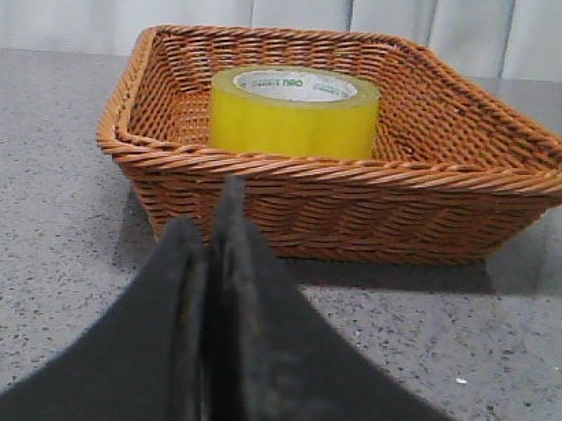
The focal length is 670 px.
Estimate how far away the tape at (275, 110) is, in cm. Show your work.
True size ≈ 10.4 cm
Edges: (210, 106), (377, 115)
Size in the image = sqrt((377 - 210)^2 + (115 - 106)^2) = 167 px
Depth = focal length * true size / size in the image = 670 * 10.4 / 167 = 41.7 cm
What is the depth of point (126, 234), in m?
0.363
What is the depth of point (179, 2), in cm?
77.3
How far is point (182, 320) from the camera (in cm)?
8.3
